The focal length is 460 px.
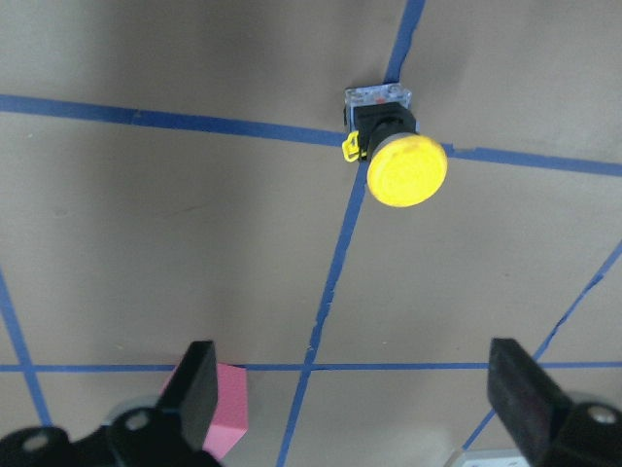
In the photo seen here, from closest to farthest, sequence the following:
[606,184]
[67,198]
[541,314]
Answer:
[67,198] → [606,184] → [541,314]

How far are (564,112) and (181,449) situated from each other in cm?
29.8

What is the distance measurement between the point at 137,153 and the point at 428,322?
283 millimetres

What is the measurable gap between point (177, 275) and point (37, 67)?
0.161 m

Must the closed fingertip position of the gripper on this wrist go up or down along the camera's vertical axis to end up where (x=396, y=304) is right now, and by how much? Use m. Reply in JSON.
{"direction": "down", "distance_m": 0.023}

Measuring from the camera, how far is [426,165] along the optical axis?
207 mm

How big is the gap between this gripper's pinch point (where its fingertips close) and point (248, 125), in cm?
15.6

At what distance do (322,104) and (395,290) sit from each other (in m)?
0.179

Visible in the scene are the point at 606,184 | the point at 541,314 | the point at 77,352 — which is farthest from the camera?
the point at 541,314

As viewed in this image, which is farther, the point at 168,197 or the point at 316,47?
the point at 168,197

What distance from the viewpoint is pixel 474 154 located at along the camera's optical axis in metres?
0.300

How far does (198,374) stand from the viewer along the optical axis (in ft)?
0.387

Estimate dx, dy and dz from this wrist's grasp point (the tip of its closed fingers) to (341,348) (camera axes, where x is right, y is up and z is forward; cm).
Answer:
(1.0, -7.0, 26.2)

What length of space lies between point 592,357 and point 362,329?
279 millimetres

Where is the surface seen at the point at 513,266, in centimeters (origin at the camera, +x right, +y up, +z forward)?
(16.2, -2.8, 37.8)

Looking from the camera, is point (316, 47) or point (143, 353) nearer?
point (316, 47)

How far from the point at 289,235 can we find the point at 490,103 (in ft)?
0.516

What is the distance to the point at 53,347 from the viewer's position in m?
0.368

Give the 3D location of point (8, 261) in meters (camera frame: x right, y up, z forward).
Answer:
(-0.210, -0.020, 0.306)

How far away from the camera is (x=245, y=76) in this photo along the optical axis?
24.7 cm

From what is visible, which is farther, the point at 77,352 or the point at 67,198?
the point at 77,352

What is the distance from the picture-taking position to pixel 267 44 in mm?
237

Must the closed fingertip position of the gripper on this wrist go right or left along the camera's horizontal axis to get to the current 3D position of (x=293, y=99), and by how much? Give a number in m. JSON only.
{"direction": "left", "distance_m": 0.026}

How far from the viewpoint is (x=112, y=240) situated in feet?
1.005

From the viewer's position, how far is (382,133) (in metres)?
0.223

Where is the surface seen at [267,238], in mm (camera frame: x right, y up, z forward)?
(-36, -5, 323)

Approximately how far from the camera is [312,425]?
507 millimetres
